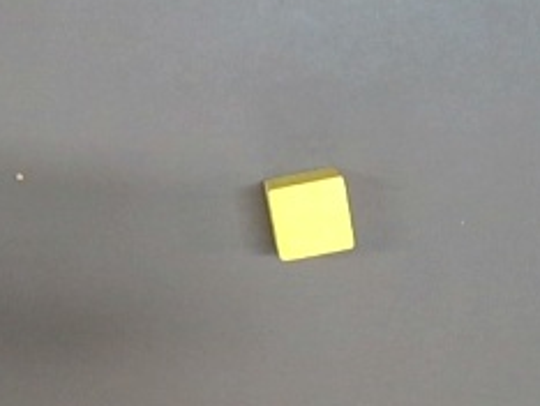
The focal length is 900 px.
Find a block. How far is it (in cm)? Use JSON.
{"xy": [308, 201], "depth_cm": 57.5}
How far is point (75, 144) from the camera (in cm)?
61.8
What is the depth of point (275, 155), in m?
0.62
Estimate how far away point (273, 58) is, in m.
0.60
